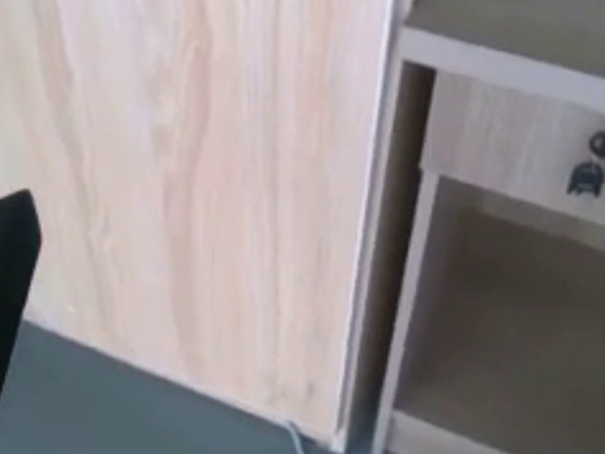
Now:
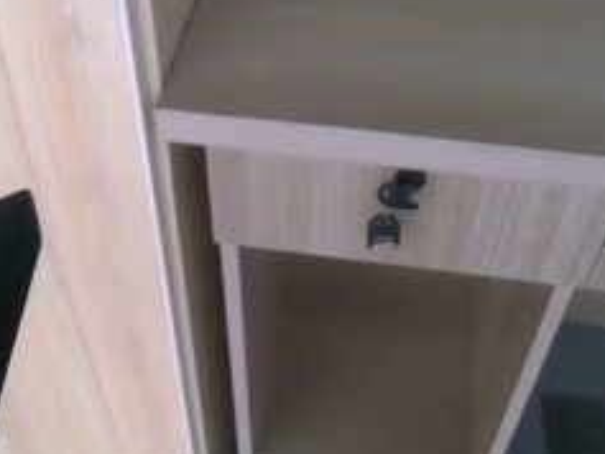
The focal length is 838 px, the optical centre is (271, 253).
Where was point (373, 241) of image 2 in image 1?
[574, 187]
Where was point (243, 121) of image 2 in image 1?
[479, 49]
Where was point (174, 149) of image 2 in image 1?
[407, 68]
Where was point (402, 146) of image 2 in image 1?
out of view
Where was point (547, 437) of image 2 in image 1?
out of view
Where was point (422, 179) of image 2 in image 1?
out of view
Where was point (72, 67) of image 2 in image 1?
out of view
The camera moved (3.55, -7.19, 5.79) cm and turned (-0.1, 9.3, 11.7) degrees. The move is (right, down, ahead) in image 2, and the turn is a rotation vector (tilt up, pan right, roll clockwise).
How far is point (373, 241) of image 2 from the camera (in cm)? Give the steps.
Match in image 1: (574, 187)
Lens distortion: small
Corrected for the turn = (574, 187) rotated by (0.1, -9.3, -11.7) degrees = (410, 144)
Parallax in y = 144 - 241 = -97 px
Pixels from centre = 144 - 253 = -109 px
Depth = (focal length · move down - pixels from centre · move ahead) / parallax = (838 · (-7.19) - (-109) · 5.79) / (-97) = (-6025.22 - (-631.11)) / (-97) = -5394.11 / (-97) = 55.6 cm
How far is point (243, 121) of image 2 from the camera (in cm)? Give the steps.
Match in image 1: (479, 49)
Lens distortion: small
Corrected for the turn = (479, 49) rotated by (0.1, -9.3, -11.7) degrees = (296, 29)
Parallax in y = 29 - 121 = -92 px
Pixels from centre = 29 - 253 = -224 px
Depth = (focal length · move down - pixels from centre · move ahead) / parallax = (838 · (-7.19) - (-224) · 5.79) / (-92) = (-6025.22 - (-1296.96)) / (-92) = -4728.26 / (-92) = 51.4 cm
